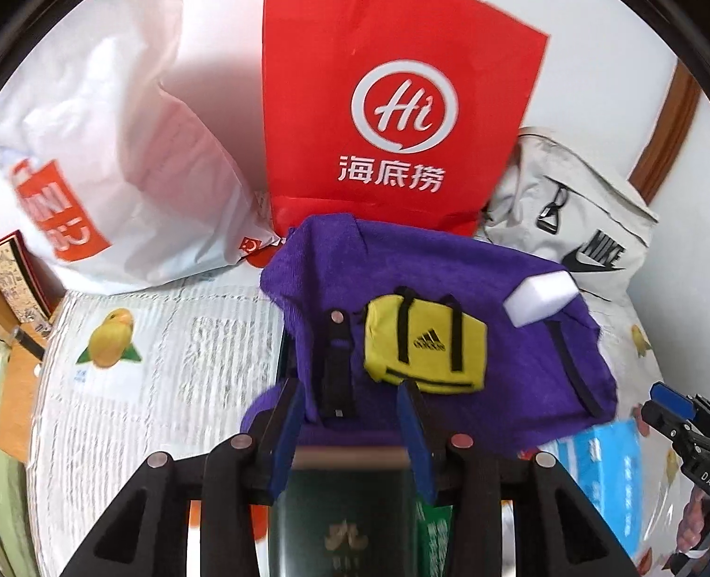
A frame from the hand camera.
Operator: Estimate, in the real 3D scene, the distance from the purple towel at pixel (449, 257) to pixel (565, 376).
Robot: around 189 millimetres
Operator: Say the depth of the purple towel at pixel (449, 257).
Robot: around 301 millimetres
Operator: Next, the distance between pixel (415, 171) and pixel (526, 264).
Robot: around 178 millimetres
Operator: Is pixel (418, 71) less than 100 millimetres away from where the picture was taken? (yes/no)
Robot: no
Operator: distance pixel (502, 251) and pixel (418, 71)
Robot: around 214 millimetres
